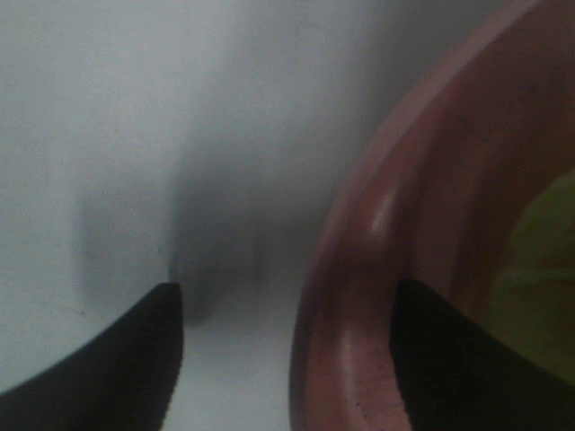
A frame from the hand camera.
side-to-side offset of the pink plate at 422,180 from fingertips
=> Looks like 31 mm to the right.
